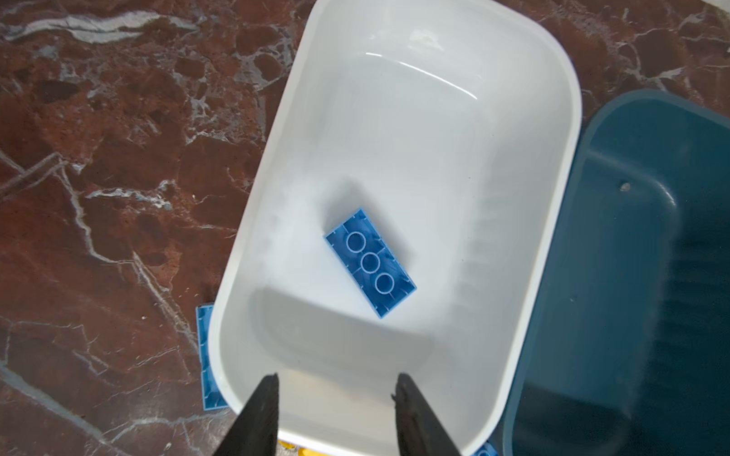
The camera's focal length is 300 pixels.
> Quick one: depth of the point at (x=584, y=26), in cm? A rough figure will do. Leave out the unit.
27
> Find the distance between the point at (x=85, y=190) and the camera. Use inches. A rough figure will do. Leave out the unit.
7
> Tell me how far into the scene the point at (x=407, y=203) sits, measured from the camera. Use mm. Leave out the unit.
230
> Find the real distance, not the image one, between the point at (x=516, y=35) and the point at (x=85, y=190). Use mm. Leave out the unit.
296
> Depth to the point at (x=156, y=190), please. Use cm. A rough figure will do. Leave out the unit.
20
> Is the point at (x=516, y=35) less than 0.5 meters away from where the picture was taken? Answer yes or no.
Yes.
